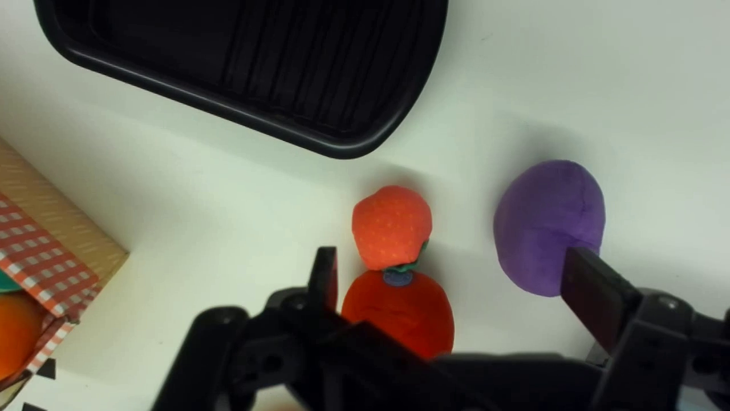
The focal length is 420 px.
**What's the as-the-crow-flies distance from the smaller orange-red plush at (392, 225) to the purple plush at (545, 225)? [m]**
It's about 0.092 m.

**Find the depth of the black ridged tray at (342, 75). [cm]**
Roughly 28.8 cm.

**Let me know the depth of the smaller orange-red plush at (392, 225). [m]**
Close to 0.269 m.

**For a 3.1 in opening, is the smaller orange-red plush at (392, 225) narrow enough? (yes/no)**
yes

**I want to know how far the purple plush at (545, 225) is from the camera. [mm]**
I'd estimate 221 mm.

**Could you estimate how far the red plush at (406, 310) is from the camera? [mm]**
Estimated at 259 mm.

